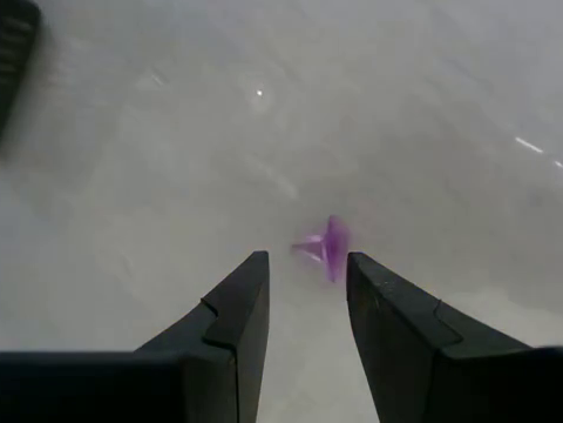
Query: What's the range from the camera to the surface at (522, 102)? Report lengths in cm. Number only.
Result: 11.9
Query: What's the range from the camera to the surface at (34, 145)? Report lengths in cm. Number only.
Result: 19.4
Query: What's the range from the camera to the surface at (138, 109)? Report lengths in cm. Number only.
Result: 16.9
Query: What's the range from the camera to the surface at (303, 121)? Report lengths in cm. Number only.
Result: 14.4
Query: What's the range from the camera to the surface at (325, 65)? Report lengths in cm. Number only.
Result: 13.8
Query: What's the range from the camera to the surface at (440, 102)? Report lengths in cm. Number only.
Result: 12.7
